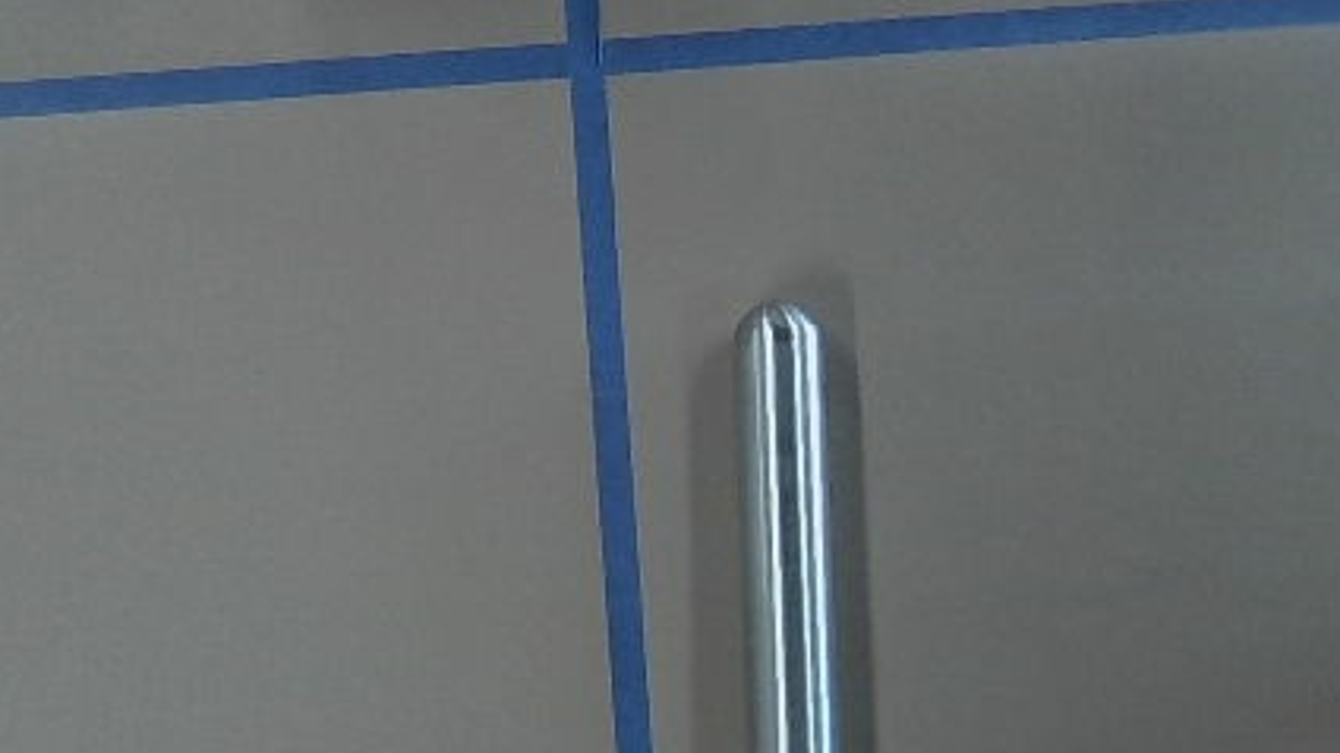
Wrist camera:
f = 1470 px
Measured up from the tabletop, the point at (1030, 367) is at 0mm.
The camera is 407mm above the tabletop.
